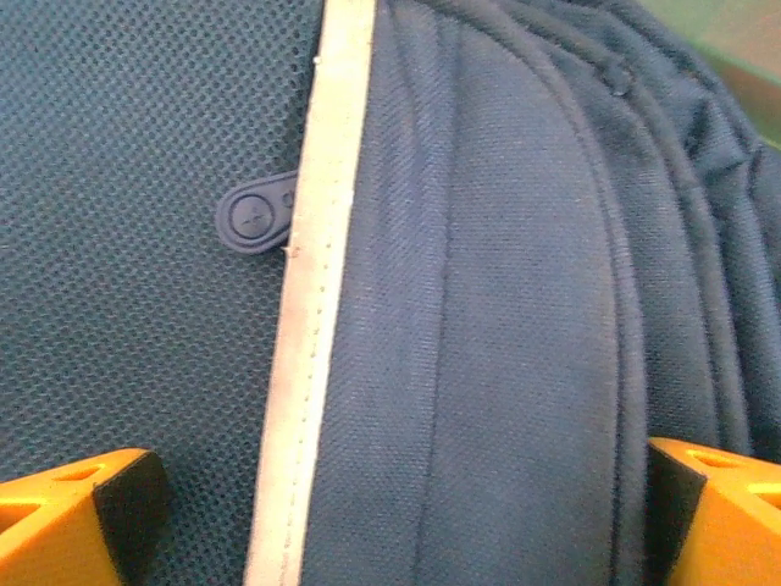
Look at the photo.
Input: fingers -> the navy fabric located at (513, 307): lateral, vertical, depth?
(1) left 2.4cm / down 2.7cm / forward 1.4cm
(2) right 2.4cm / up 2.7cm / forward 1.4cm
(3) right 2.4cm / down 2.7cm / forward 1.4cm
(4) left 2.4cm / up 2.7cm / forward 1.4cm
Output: 2
